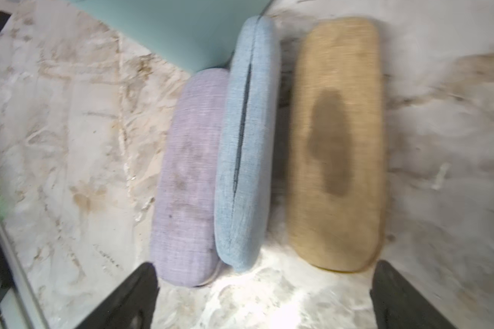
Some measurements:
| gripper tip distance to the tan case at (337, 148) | 0.087 metres |
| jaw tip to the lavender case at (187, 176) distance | 0.114 metres |
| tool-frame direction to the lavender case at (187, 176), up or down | down |
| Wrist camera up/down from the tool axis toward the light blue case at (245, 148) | up |
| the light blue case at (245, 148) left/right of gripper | left |
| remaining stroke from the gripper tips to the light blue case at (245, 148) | 0.069 metres |
